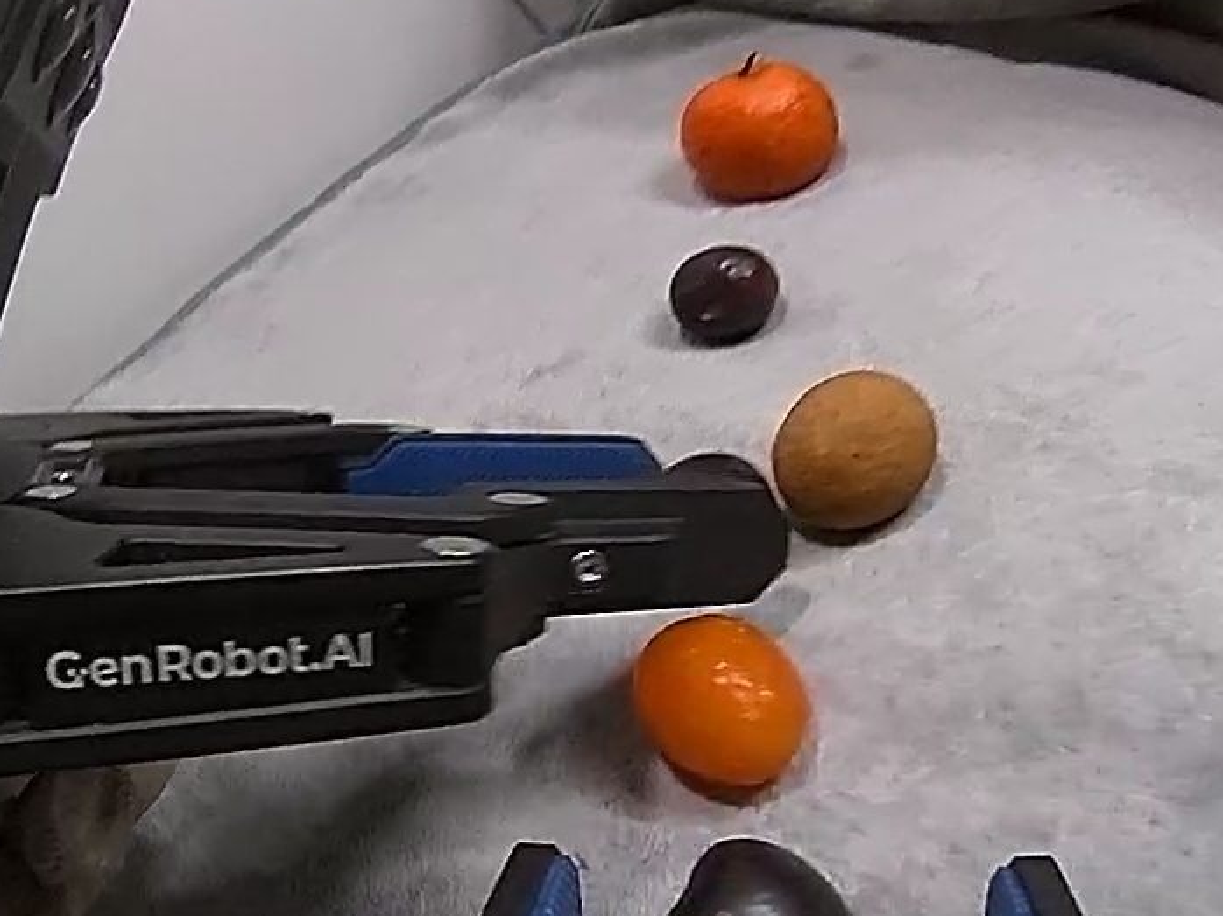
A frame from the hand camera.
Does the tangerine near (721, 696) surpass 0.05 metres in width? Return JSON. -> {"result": false}
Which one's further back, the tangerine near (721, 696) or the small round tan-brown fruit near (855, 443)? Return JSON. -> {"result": "small round tan-brown fruit"}
